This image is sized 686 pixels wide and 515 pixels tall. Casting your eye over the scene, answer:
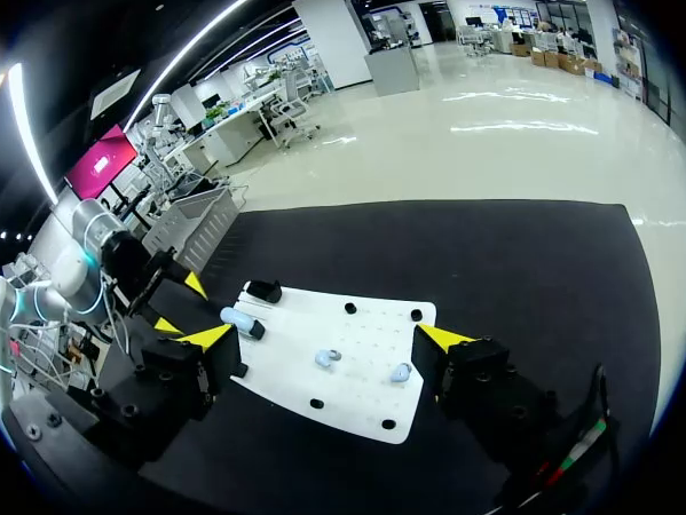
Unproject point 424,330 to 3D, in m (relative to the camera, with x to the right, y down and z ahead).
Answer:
(0.036, 0.032, 0.100)

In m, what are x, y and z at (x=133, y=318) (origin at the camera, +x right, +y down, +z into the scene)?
(-0.581, 0.184, 0.472)

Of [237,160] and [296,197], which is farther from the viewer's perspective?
[237,160]

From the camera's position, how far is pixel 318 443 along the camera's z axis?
0.655 ft

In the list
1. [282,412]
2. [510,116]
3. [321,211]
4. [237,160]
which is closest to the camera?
[282,412]

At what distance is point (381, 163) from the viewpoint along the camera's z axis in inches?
75.28

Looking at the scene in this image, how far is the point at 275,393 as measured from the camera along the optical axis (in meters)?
0.250

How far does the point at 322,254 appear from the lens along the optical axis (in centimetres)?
37.3

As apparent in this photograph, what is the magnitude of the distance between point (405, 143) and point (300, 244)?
1.988 metres

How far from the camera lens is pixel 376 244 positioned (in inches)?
13.65

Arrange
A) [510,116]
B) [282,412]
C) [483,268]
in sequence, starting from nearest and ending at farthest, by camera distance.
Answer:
[282,412], [483,268], [510,116]

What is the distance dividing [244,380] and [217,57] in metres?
6.959

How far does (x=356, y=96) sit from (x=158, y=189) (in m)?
3.546

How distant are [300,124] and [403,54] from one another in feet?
6.629

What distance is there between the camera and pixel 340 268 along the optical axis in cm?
34.3

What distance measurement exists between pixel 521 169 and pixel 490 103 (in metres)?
1.431

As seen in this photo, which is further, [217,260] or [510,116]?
[510,116]

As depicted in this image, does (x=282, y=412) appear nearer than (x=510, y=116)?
Yes

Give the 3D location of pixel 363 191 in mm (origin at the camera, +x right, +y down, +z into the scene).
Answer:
(154, -485, 1743)

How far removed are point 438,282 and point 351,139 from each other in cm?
257.5

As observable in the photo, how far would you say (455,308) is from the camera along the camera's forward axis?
24.7 cm

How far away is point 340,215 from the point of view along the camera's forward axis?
0.416m

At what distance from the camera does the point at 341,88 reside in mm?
4379
